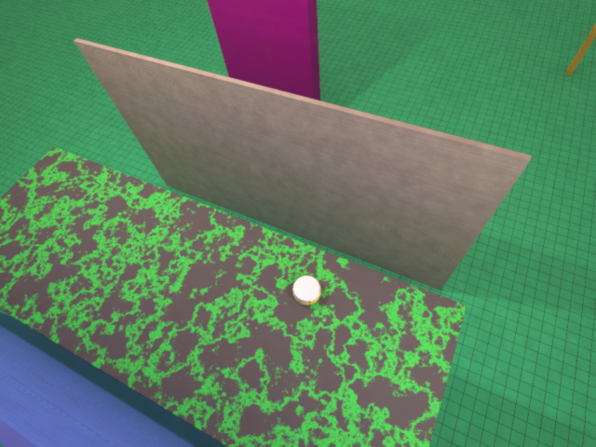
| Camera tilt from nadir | 31 degrees |
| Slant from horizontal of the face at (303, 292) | 0 degrees |
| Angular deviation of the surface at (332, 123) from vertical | 0 degrees |
